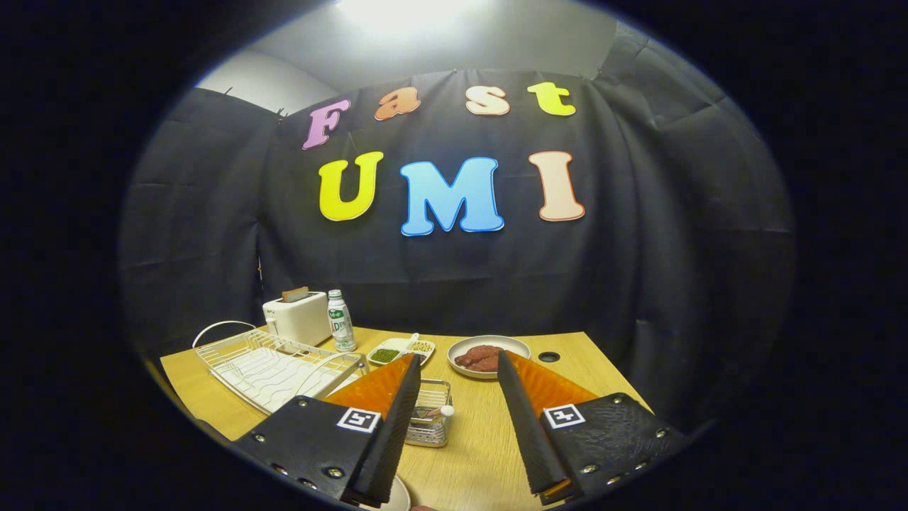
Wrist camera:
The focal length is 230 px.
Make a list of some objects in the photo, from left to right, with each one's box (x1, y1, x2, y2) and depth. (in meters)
1. white toaster: [262, 292, 331, 346], 0.522 m
2. yellow letter U: [319, 151, 384, 221], 0.796 m
3. white green bottle: [328, 290, 357, 352], 0.543 m
4. white divided dish: [367, 333, 436, 366], 0.595 m
5. blue letter M: [400, 157, 504, 236], 0.745 m
6. white round plate: [448, 335, 531, 380], 0.574 m
7. reddish brown meat: [455, 345, 502, 367], 0.534 m
8. reddish brown meat: [466, 354, 499, 372], 0.479 m
9. pink letter I: [528, 151, 585, 221], 0.716 m

